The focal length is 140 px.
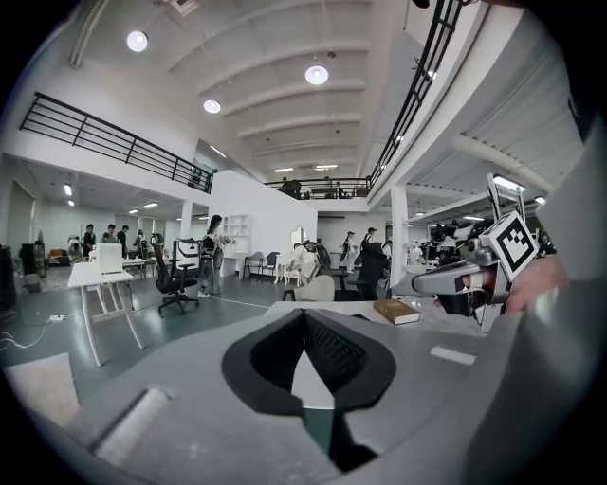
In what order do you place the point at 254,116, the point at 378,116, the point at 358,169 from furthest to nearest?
the point at 358,169
the point at 254,116
the point at 378,116

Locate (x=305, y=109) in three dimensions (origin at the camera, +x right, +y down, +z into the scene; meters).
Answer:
(0.133, -5.194, 4.591)

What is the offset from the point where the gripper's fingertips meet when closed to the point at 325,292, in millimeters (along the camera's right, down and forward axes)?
(209, 451, 1169)

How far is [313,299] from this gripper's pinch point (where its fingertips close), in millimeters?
1388

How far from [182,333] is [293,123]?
24.113 ft

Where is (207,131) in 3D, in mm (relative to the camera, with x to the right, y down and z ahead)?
(-3798, -4289, 4273)

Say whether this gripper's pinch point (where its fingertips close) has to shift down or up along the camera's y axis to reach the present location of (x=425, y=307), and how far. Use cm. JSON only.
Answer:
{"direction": "down", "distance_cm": 39.0}

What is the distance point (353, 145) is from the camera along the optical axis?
20.833 feet

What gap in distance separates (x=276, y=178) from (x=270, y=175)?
502 millimetres

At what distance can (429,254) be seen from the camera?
2.42 m

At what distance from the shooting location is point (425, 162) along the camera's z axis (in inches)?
64.94

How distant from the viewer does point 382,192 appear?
3459 mm

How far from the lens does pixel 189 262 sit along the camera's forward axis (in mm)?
3419

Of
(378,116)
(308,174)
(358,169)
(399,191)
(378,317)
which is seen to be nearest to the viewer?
(378,317)

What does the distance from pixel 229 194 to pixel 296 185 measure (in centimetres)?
287.9

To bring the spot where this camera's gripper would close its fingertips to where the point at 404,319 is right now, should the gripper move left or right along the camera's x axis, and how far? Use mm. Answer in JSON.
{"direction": "right", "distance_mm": 491}

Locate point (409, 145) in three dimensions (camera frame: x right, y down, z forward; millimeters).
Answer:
(1677, -1467, 1704)

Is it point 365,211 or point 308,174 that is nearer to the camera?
point 365,211

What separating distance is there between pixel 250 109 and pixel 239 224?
4.85 metres

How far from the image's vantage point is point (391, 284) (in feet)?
9.22

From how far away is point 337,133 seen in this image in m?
5.62

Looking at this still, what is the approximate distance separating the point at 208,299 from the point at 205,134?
19.643 ft

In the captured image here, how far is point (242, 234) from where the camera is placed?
14.058ft

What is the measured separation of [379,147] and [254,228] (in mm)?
5948

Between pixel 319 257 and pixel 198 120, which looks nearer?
pixel 319 257

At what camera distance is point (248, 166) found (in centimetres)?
717.5

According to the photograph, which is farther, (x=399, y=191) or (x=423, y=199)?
(x=423, y=199)
